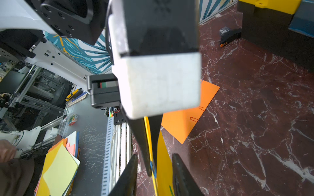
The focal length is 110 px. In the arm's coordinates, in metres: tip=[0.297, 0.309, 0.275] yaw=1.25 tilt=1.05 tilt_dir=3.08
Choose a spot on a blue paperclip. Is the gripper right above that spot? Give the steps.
Blue paperclip: pixel (152, 166)
Where the gripper would land: (194, 164)
Gap right in the picture ≈ -0.013 m
Gap up in the picture ≈ -0.005 m
Picture right, in the arm's axes = (cos(yaw), sin(yaw)) = (cos(1.25), sin(1.25)) = (0.315, 0.949)
Picture up, in the arm's axes = (-sin(yaw), cos(yaw)) = (-0.949, 0.315)
Move = gap right · picture right + gap up · picture up = -0.013 · (0.315, 0.949) + (-0.005) · (-0.949, 0.315) = (0.001, -0.014) m
Goal = tip + move = (0.297, 0.309) + (0.001, -0.014) = (0.298, 0.295) m
Length of the move = √(0.001² + (-0.014)²) = 0.014 m
Lined up (within 0.02 m)? 0.014 < 0.02, so yes
